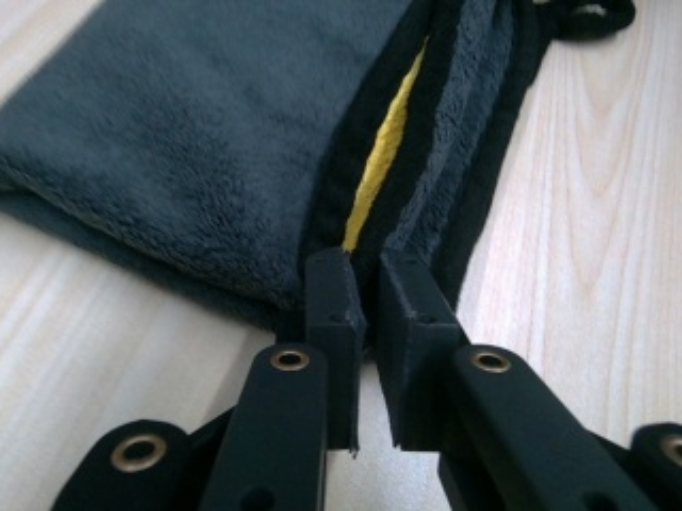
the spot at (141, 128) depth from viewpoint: 0.130 metres
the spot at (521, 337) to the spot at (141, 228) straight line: 0.110 metres
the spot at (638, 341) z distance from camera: 0.145 metres
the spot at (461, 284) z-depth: 0.136 metres
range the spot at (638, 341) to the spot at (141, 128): 0.161 metres
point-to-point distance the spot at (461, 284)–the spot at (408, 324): 0.065 metres
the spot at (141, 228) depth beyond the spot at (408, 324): 0.030 metres
